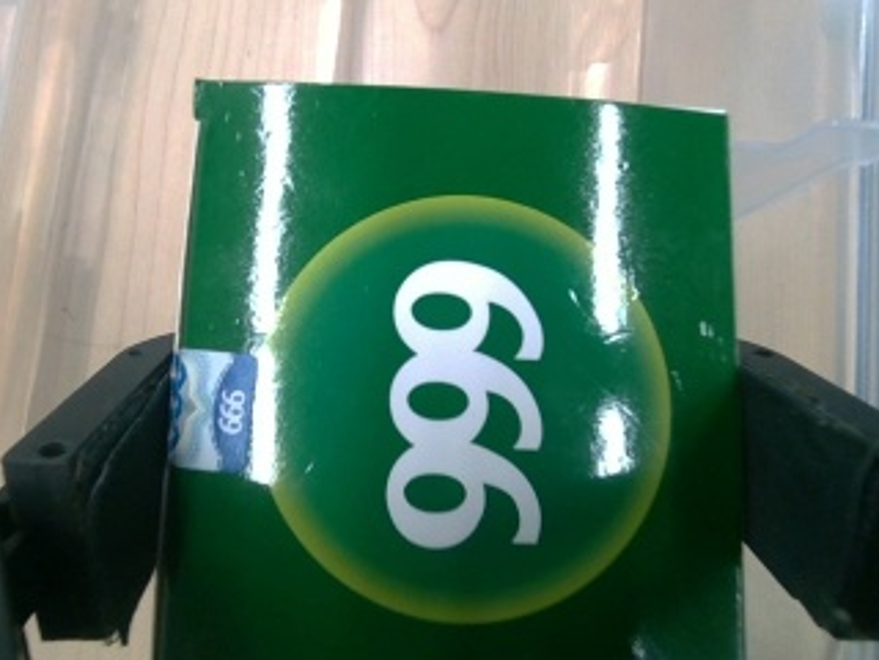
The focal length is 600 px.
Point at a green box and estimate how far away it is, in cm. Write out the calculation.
Position in the image: (454, 493)
Edge pixels: (177, 371), (734, 371)
Size in the image = 734 - 177 = 557 px
Real size: about 7.4 cm
Distance = focal length * real size / size in the image = 600 * 7.4 / 557 = 8.0 cm
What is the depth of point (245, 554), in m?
0.07
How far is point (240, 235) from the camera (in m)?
0.08
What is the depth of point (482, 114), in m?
0.08
